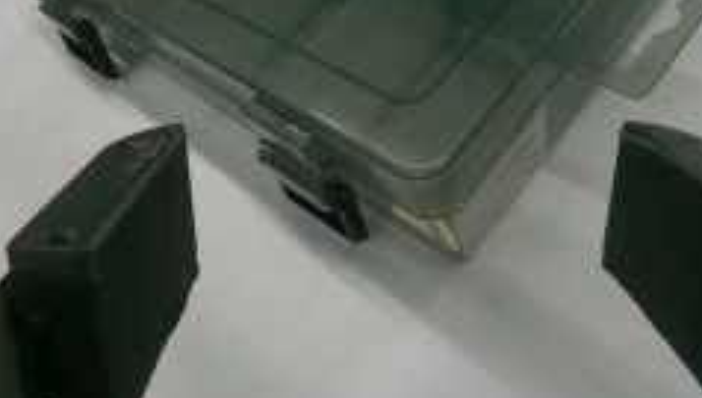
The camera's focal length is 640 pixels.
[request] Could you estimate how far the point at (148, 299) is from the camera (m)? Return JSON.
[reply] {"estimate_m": 0.084}
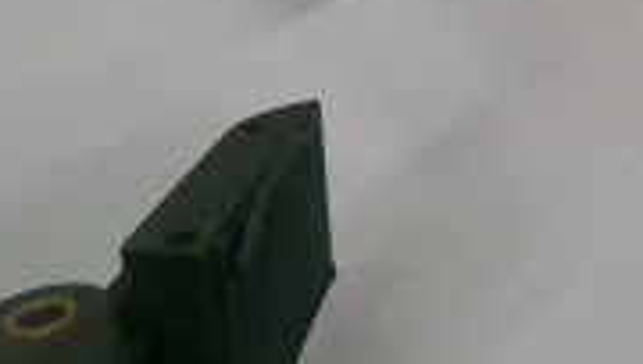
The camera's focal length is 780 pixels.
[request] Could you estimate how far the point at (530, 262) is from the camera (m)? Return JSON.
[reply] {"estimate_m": 0.150}
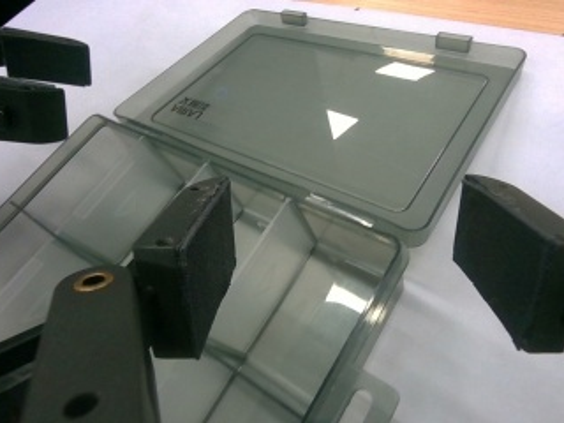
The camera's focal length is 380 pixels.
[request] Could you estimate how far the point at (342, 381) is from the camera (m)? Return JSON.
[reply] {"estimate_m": 0.119}
